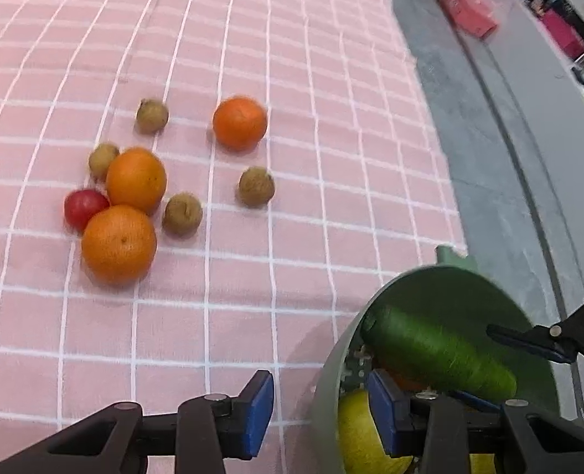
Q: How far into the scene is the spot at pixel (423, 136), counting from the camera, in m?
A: Close to 0.445 m.
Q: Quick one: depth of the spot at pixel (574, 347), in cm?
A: The depth is 17.9 cm.
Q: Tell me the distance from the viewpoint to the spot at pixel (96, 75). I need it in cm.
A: Close to 31.1 cm.
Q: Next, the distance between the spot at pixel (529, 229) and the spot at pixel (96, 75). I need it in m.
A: Around 1.287 m.
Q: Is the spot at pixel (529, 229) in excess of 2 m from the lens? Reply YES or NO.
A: NO
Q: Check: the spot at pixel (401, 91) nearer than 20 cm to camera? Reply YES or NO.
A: NO
